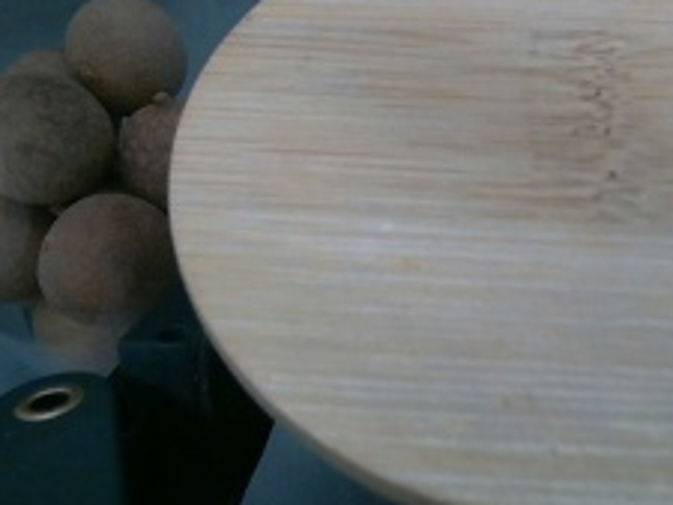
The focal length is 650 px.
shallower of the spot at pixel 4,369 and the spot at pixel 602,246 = the spot at pixel 602,246
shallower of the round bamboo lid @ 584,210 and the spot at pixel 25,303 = the round bamboo lid @ 584,210
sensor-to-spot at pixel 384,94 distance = 6.9 centimeters
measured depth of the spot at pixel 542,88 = 6.7 centimeters
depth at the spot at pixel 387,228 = 6.1 centimeters
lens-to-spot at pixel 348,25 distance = 7.5 centimeters
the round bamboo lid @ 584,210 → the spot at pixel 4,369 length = 13.3 centimeters
